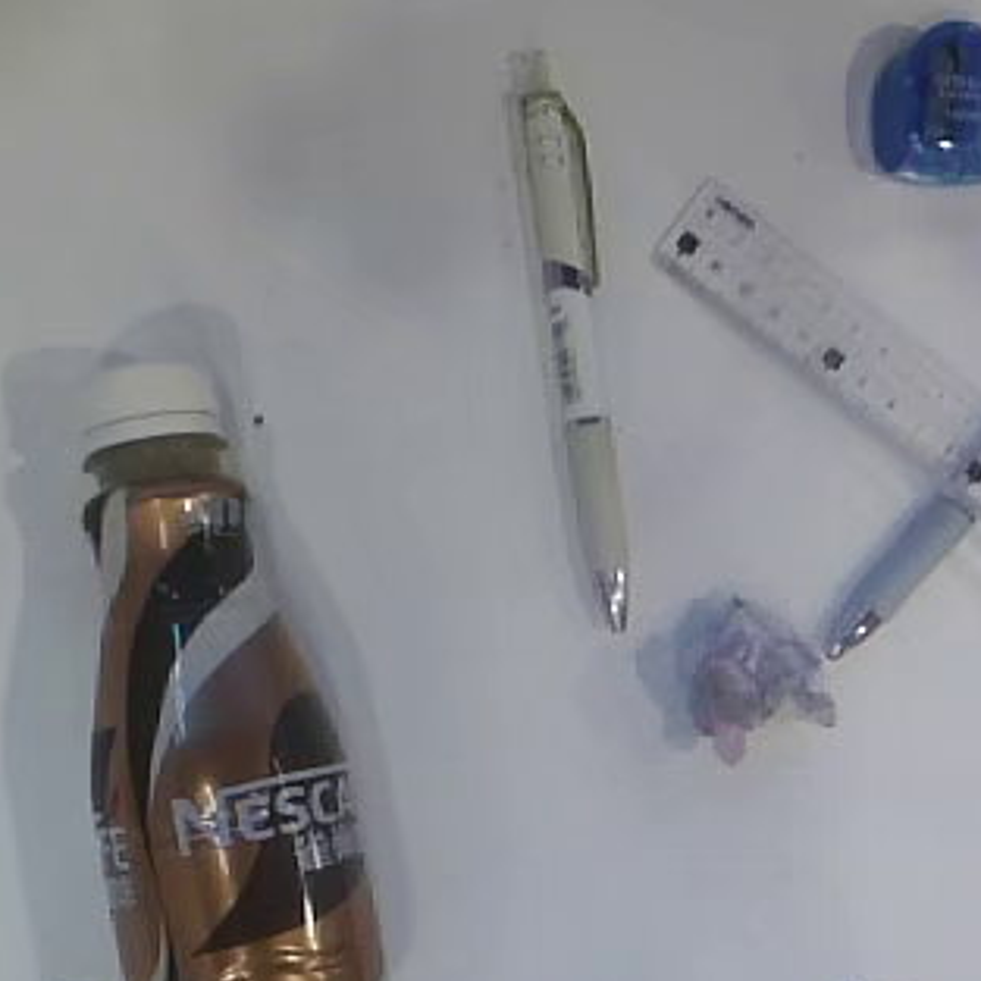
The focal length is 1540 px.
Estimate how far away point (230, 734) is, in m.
0.327
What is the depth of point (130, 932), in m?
0.336
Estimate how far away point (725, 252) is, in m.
0.412
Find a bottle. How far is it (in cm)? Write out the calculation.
Position in the image: (224, 781)
Edge pixels: (94, 757), (328, 712)
Apparent span = √((328 - 94)² + (757 - 712)²) = 238 px
Real span ≈ 5.2 cm
Depth = focal length × real span / apparent span = 1540 × 5.2 / 238 = 33.6 cm
